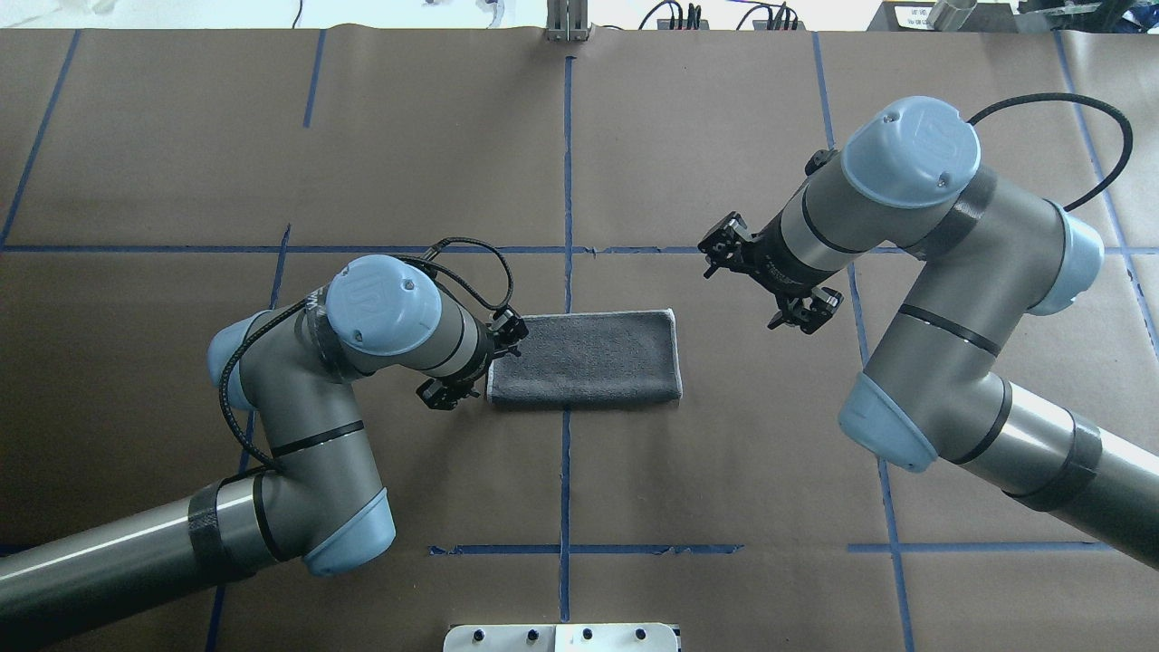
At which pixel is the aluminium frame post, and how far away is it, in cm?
(567, 21), 99.2 cm
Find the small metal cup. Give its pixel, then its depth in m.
(946, 15), 1.077 m
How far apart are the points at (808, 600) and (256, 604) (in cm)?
63.9
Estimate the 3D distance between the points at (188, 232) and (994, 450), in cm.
98.8
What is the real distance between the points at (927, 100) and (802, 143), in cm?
56.7
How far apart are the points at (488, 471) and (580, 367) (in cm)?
17.5
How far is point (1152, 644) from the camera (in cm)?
72.9
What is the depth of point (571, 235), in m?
0.905
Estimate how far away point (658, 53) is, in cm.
102.2
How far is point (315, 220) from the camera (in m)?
0.911
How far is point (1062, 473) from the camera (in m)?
0.446
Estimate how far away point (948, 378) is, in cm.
45.2
